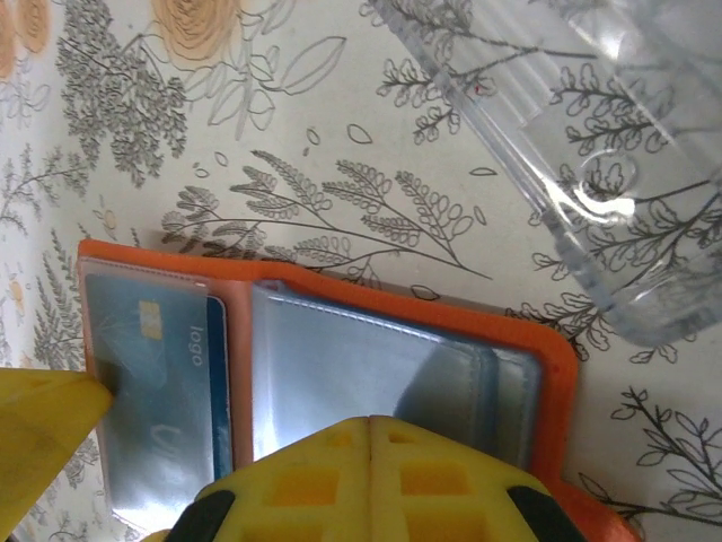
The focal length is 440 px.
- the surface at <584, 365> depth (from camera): 7.7 cm
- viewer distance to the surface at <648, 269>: 6.9 cm
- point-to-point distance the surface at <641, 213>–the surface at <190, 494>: 14.0 cm
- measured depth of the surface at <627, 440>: 7.5 cm
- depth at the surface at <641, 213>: 6.8 cm
